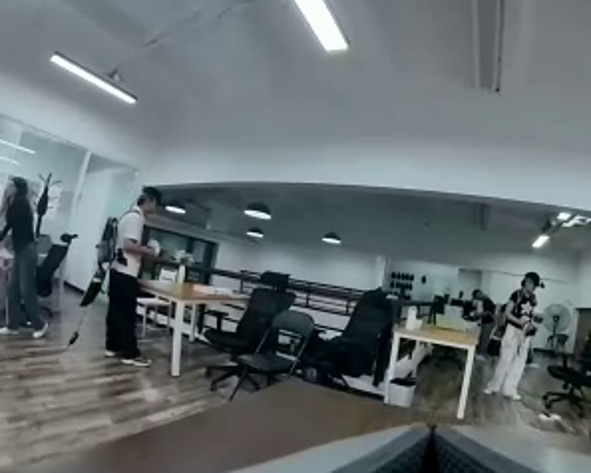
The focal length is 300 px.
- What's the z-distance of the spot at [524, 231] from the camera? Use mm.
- Maybe 3984 millimetres.
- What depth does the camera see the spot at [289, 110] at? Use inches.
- I'd say 151.7 inches.
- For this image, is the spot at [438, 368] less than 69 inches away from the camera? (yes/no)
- No.
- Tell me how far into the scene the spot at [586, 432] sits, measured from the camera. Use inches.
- Maybe 55.6 inches.
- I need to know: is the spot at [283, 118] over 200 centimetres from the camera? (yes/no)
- Yes.
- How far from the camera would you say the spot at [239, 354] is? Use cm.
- 249.1 centimetres from the camera.
